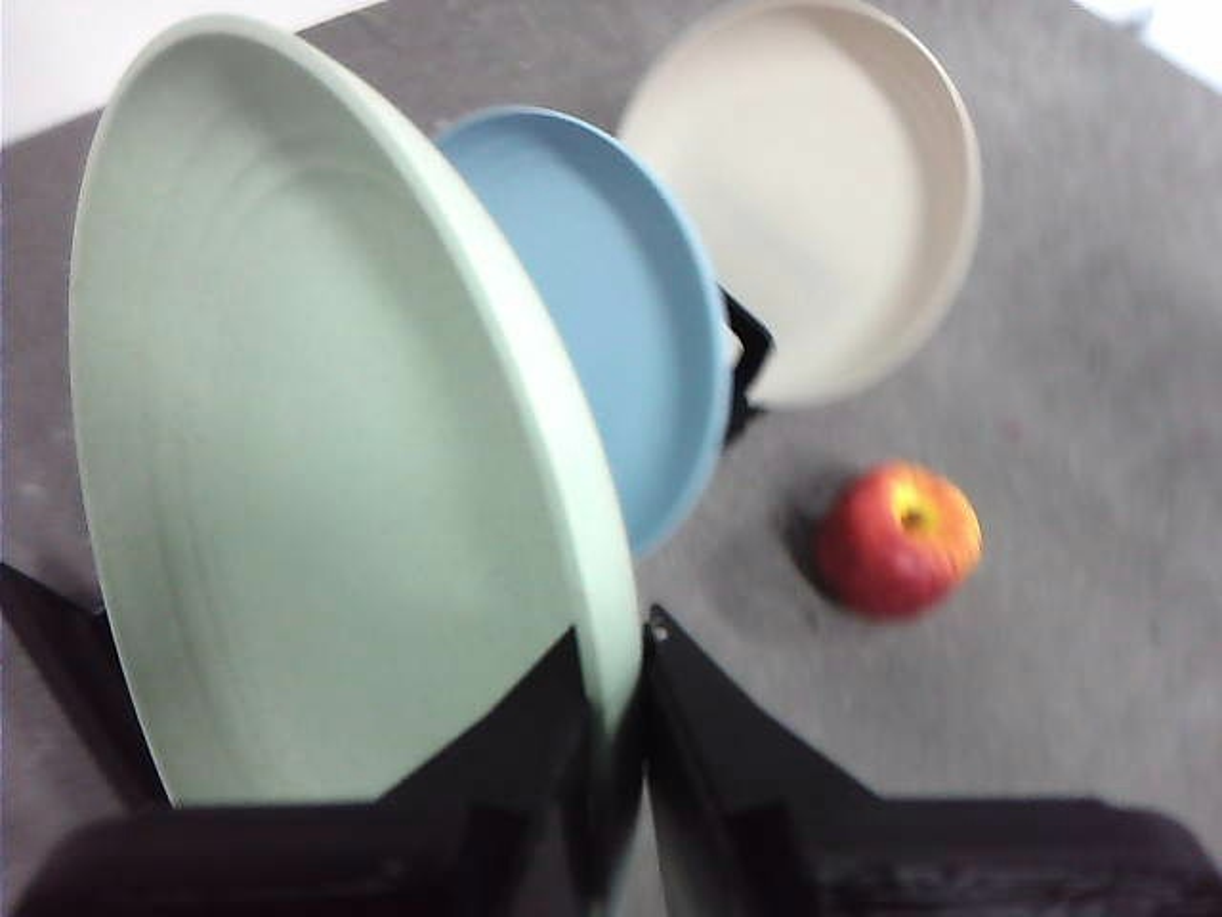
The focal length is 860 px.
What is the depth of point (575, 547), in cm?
9.7
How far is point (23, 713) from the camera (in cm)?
37.8
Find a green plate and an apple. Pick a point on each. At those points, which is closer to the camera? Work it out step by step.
Green plate: pixel (354, 514), depth ≈ 17.3 cm
Apple: pixel (898, 543), depth ≈ 39.0 cm
Compare the depths: 17.3 < 39.0
Answer: green plate
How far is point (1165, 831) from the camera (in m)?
0.06
